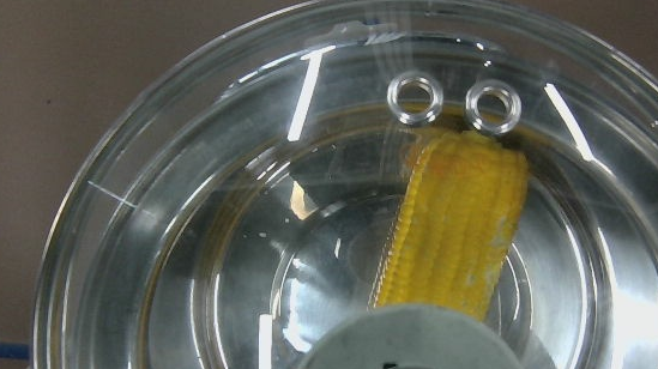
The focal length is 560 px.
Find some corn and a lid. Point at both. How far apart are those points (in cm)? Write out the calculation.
Corn: at (466, 191), depth ≈ 22.7 cm
Lid: at (221, 230), depth ≈ 24.2 cm
Difference in the image plane ≈ 10.5 cm
Depth difference = 24.2 − 22.7 = 1.5 cm
Total distance = √(difference in the image plane² + depth difference²) = √(10.5² + 1.5²) = 10.6 cm
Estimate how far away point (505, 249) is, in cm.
23.8
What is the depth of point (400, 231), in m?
0.240
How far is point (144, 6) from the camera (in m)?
0.306
